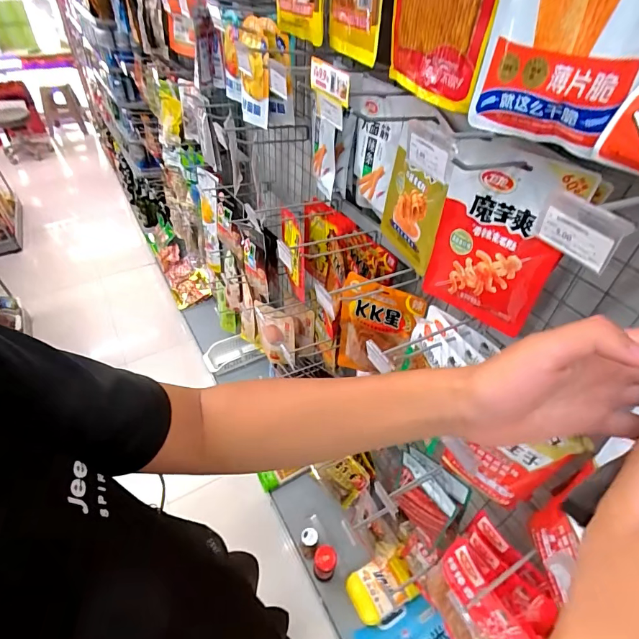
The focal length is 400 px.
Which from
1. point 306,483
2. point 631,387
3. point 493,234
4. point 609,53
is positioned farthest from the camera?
point 306,483

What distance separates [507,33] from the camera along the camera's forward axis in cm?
37.9

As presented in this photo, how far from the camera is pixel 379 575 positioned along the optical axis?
122.7 centimetres

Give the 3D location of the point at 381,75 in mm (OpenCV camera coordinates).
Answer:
(111, -438, 717)

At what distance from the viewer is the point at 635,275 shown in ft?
1.884

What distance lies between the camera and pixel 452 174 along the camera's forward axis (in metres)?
0.549

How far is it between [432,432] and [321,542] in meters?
1.190

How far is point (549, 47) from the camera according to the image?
35.1cm

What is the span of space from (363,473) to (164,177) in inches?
77.56

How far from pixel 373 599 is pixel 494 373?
125.5 centimetres

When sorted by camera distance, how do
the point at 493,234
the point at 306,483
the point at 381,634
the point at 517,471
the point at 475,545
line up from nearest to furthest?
the point at 493,234 < the point at 517,471 < the point at 475,545 < the point at 381,634 < the point at 306,483

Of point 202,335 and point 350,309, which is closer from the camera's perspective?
point 350,309

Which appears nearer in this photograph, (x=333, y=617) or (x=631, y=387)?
(x=631, y=387)

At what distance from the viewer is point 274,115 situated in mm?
867

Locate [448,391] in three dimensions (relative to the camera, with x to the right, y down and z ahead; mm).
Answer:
(89, 50, 273)

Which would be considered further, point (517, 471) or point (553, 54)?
point (517, 471)

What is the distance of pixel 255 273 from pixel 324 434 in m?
0.922

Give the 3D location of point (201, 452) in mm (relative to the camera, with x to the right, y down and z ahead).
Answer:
(-102, 116, 345)

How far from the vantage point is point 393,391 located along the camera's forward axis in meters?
0.304

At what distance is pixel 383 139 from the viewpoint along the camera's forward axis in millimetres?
739

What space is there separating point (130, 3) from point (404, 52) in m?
1.653

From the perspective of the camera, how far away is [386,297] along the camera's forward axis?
0.777 m

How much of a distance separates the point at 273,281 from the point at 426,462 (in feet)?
2.375
